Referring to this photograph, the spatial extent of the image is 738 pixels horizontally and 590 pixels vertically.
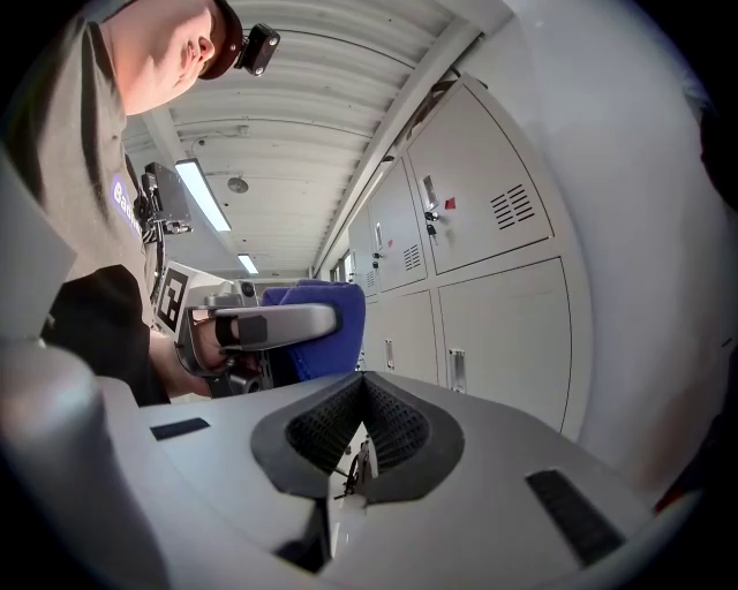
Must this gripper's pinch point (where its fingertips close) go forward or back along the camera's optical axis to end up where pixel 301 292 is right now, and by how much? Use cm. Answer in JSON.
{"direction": "forward", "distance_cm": 3.5}

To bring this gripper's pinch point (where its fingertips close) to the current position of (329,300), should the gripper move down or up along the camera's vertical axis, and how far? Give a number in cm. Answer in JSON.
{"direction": "up", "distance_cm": 4.6}

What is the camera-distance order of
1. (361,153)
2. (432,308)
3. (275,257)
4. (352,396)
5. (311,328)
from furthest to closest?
(275,257) → (361,153) → (432,308) → (311,328) → (352,396)

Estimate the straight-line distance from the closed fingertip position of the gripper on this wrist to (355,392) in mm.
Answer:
14

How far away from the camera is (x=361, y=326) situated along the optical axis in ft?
0.464

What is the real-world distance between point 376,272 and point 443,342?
0.389 metres

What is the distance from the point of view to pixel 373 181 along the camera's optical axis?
1640 millimetres

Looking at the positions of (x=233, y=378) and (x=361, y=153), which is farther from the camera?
(x=361, y=153)

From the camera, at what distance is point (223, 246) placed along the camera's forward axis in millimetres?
2363

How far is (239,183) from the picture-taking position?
43.72 inches

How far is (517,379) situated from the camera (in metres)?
0.226

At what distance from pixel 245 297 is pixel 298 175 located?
207.1cm

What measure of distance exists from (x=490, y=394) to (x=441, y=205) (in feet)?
1.392

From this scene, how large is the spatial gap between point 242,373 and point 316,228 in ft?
9.787

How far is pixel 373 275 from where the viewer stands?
719mm

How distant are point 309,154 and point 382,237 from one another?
1.527 m

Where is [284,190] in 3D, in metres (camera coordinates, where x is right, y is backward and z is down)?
(-1.013, -1.822, -1.212)

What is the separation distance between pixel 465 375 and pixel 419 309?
0.672 ft

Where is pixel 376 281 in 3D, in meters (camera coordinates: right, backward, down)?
(0.034, -0.691, -0.036)

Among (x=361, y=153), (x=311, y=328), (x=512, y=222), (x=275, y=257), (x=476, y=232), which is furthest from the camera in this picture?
(x=275, y=257)

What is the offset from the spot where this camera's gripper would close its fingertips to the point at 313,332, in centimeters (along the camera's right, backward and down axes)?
(-3.2, -1.3, -2.3)

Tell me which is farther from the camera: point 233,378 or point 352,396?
point 233,378

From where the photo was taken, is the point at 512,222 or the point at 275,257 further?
the point at 275,257

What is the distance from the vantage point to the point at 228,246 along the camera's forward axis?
2.426 m

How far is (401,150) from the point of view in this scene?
48.6 centimetres

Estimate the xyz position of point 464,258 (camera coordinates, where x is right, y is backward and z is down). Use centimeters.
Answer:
(19.9, -33.2, -6.7)

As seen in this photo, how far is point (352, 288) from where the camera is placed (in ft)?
0.462
